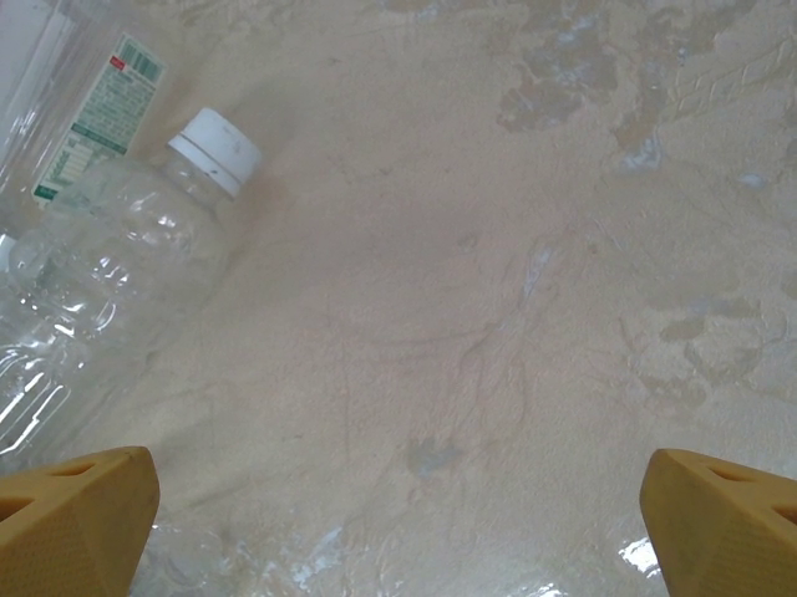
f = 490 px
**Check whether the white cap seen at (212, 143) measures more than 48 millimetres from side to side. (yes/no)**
no

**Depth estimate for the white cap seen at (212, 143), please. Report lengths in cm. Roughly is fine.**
18 centimetres

